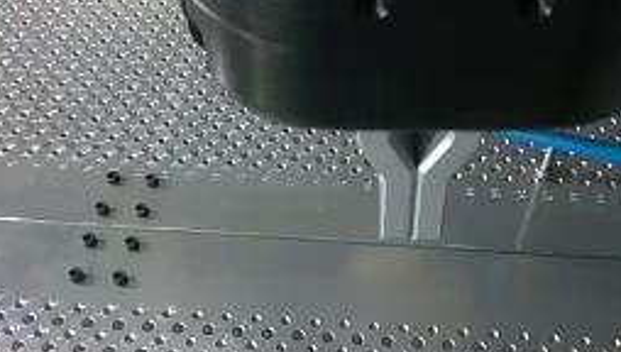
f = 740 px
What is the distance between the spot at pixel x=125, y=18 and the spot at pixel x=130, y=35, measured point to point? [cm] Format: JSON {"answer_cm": 3}
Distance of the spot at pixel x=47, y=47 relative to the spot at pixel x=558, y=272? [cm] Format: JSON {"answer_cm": 49}
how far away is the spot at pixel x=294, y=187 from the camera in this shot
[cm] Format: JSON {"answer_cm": 58}
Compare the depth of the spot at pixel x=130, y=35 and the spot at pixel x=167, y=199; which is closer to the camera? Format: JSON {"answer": "spot at pixel x=167, y=199"}
